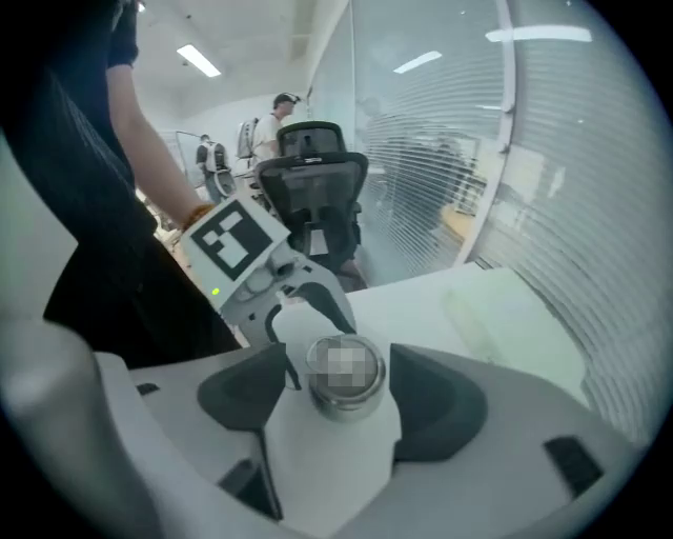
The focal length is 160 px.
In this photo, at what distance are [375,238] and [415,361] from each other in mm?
1083

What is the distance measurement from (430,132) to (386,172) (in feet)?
1.209

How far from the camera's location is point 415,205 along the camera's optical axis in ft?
2.098

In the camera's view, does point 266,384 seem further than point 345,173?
No

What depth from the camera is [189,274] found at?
0.096 m

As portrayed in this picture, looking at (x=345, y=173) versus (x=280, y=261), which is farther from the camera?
(x=345, y=173)

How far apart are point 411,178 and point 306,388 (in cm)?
80.4

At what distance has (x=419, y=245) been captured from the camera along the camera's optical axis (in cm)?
67.8

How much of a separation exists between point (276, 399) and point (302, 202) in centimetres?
79.6

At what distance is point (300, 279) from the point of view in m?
0.174

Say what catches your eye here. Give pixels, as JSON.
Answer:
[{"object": "steel lid", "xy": [345, 373]}]

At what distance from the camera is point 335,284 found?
0.635 ft

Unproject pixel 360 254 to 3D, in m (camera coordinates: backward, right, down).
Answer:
(-1.415, 0.210, -0.118)

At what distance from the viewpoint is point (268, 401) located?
0.064 metres

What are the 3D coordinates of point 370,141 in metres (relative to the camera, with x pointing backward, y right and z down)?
(-0.836, 0.214, -0.795)

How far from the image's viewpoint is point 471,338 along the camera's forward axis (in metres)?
0.202

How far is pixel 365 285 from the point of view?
1.360 meters
